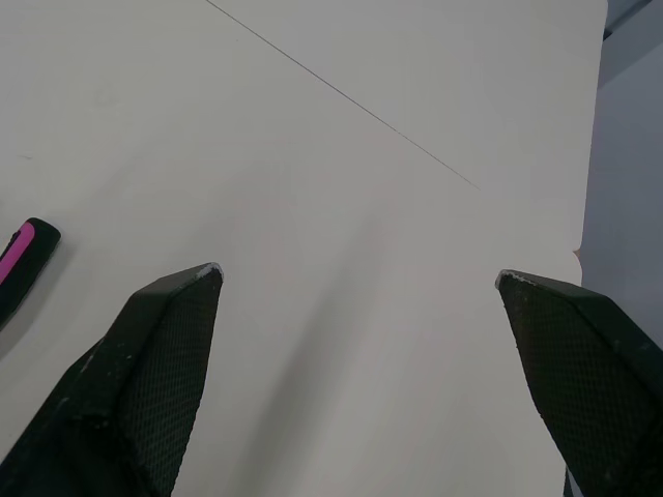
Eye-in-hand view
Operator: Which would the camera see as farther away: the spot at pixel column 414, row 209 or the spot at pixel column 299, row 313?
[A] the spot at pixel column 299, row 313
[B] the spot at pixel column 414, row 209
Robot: [B] the spot at pixel column 414, row 209
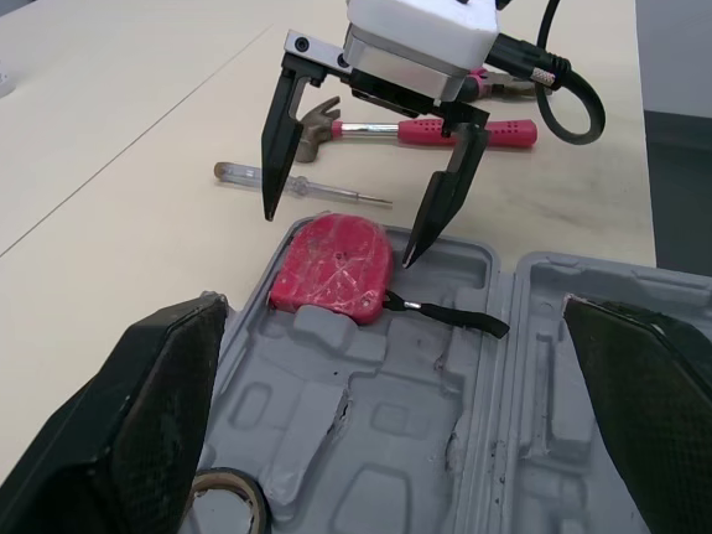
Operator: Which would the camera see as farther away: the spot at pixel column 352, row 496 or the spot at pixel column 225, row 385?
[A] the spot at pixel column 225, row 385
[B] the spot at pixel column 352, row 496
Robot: [A] the spot at pixel column 225, row 385
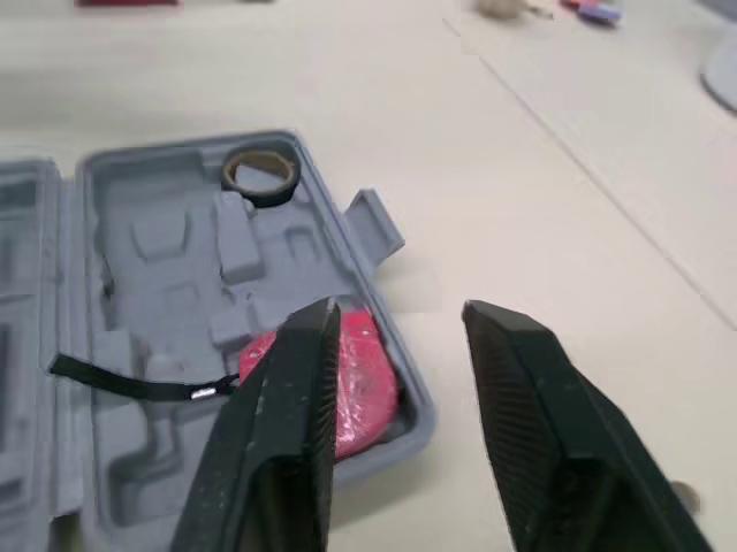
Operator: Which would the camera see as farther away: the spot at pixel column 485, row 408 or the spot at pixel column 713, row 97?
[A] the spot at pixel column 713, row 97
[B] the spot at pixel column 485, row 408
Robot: [A] the spot at pixel column 713, row 97
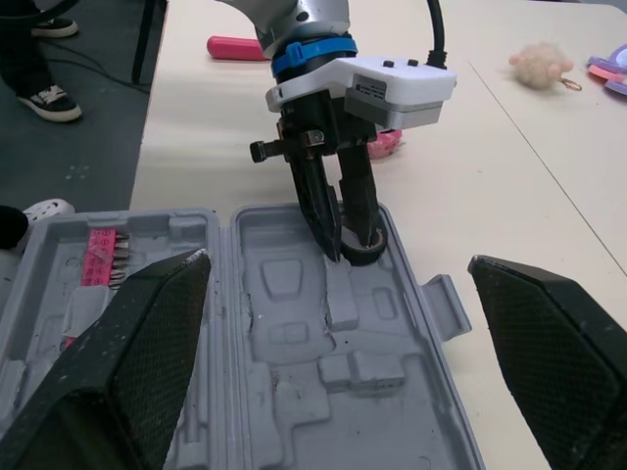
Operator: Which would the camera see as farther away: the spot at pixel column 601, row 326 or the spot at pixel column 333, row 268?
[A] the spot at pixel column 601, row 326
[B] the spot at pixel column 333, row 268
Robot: [B] the spot at pixel column 333, row 268
